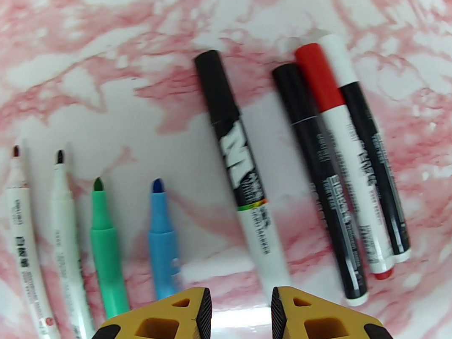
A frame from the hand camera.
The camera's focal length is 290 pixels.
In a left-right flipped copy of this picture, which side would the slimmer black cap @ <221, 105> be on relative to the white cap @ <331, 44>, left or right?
Right
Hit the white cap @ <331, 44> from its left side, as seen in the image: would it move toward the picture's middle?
No
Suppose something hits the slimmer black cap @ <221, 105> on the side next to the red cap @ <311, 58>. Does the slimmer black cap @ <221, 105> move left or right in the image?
Left
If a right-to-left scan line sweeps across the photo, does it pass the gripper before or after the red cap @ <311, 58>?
After
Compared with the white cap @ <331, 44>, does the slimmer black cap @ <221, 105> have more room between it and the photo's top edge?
Yes
